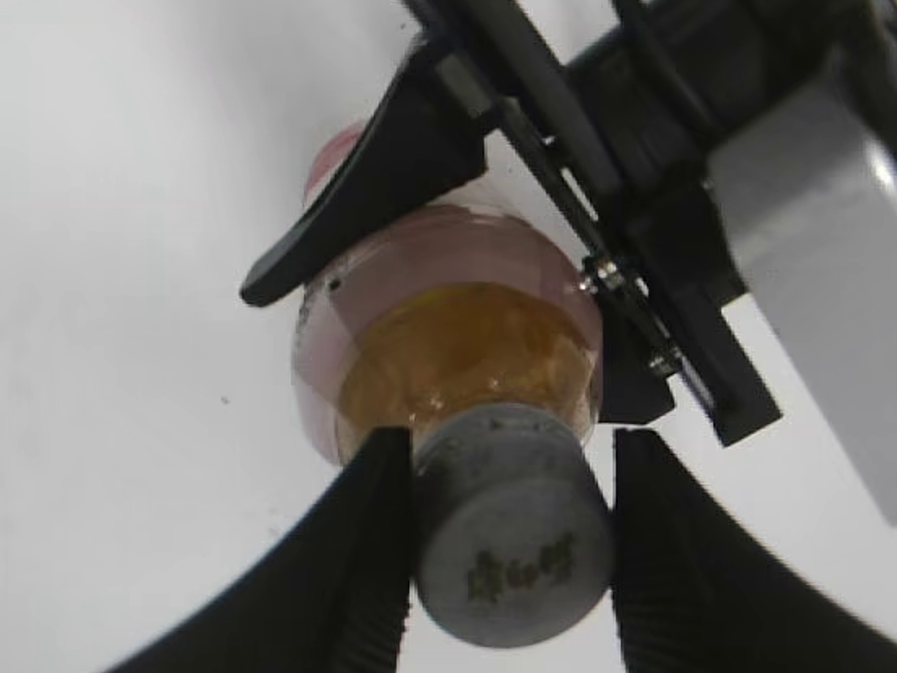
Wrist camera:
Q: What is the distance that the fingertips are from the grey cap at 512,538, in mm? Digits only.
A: 17
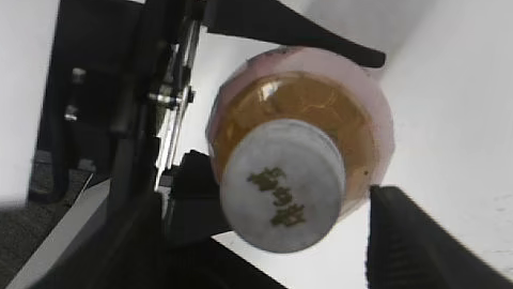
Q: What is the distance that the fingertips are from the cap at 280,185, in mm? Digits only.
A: 11
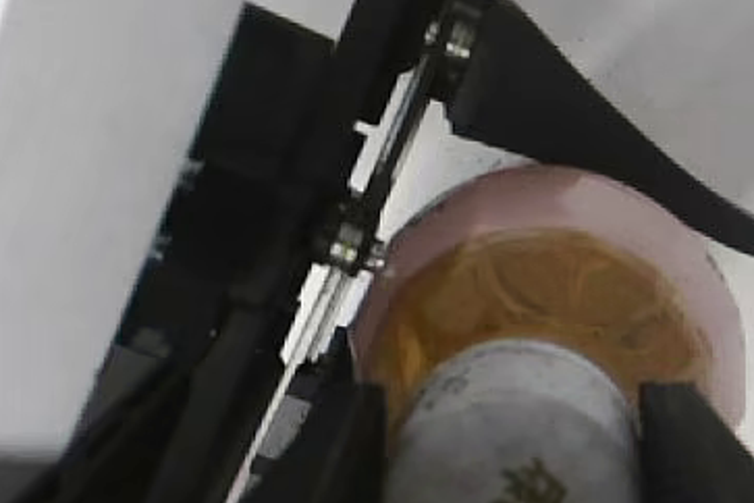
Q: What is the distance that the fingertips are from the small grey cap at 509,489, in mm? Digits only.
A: 16
